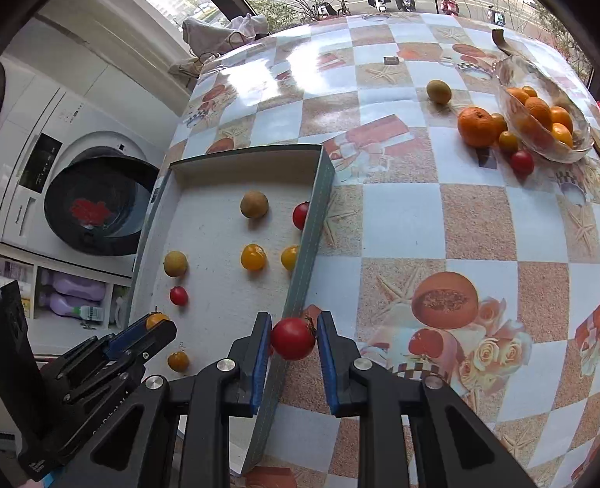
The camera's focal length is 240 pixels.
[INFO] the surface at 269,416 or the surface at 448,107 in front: surface at 269,416
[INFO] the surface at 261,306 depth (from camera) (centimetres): 20
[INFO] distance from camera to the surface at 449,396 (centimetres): 5
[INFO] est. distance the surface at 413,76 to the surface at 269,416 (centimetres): 37
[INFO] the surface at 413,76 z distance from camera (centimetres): 21
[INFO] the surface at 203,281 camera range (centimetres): 23
